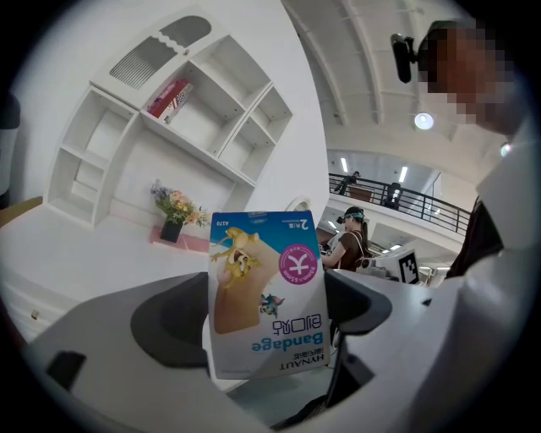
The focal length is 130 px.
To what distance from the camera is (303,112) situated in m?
1.20

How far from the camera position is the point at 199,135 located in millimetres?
658

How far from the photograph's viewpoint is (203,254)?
2.260 feet

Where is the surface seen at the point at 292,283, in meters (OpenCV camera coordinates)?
(0.017, 0.051, 0.085)

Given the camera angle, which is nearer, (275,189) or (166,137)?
(166,137)

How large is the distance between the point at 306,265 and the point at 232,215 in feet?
0.23

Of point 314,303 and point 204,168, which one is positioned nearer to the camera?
point 314,303

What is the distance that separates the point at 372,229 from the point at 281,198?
11.248 feet

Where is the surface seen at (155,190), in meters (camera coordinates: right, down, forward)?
(-0.593, -0.121, 0.528)

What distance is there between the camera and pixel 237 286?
3.31 inches

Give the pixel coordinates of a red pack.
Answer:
[169, 97]

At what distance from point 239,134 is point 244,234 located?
3.135ft

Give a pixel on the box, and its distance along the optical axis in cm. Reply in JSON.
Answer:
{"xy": [266, 297], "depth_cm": 8.2}

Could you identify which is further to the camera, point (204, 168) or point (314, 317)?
point (204, 168)

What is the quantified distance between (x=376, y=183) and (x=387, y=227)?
4.902ft

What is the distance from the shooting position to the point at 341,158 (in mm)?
5058

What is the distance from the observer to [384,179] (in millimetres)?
4191

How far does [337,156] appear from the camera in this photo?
504.7 centimetres
